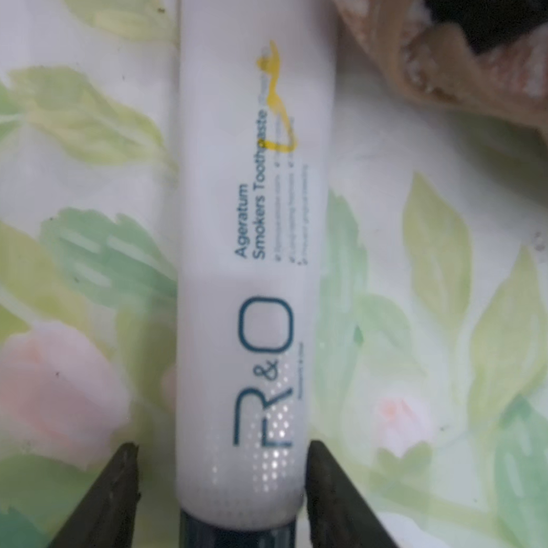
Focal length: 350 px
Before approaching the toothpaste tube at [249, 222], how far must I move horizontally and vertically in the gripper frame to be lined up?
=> It's 0.005 m to the right and 0.058 m up in the gripper's frame.
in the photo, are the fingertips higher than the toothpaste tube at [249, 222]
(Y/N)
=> N.
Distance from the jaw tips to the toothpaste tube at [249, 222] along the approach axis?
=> Looks like 0.021 m.
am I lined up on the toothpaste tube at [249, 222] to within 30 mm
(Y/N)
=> N
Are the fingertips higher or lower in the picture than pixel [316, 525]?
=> In the picture, the fingertips appear higher than pixel [316, 525].
